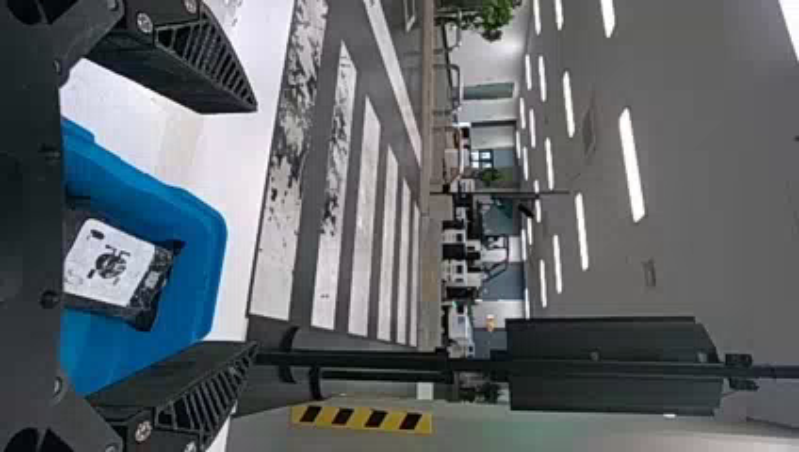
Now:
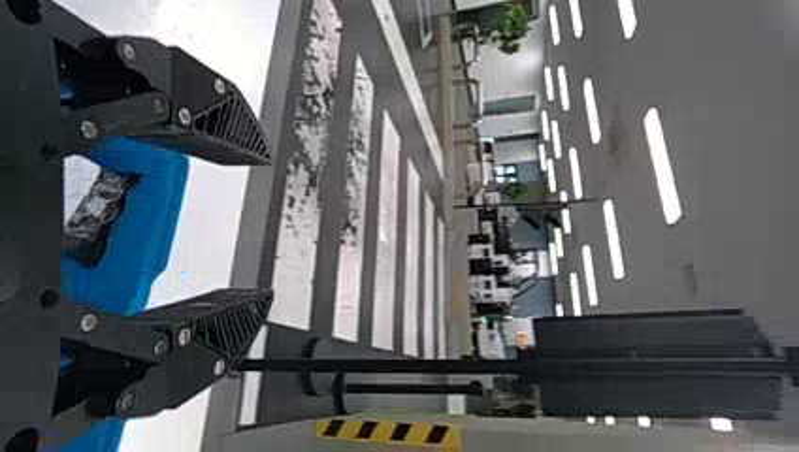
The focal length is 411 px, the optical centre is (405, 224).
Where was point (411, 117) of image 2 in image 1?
[392, 103]
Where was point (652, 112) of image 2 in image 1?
[626, 112]
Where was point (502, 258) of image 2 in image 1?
[474, 244]
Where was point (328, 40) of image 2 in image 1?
[314, 27]
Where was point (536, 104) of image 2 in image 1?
[514, 91]
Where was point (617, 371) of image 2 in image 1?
[581, 372]
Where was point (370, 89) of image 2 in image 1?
[353, 76]
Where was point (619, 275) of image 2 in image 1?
[585, 266]
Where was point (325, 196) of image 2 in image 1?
[306, 187]
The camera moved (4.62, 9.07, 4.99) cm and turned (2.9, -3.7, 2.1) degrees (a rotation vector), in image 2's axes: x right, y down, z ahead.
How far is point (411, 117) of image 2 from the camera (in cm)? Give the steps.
In image 1: (392, 103)
Lens distortion: small
Without the rotation = (392, 103) rotated by (-2.9, 3.7, -2.1) degrees = (415, 125)
Shift in y = 125 - 117 = 8 px, too small to triangulate
Depth by eye ≈ 511.7 cm
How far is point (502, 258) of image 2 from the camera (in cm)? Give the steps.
In image 1: (474, 244)
Lens distortion: small
Without the rotation = (474, 244) rotated by (-2.9, 3.7, -2.1) degrees = (503, 262)
Shift in y = 262 - 258 = 4 px, too small to triangulate
Depth by eye ≈ 1044.4 cm
